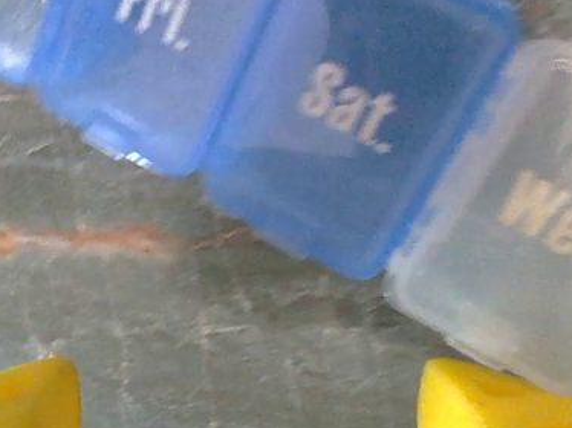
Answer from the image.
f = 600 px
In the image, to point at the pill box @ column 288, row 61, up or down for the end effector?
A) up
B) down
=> A
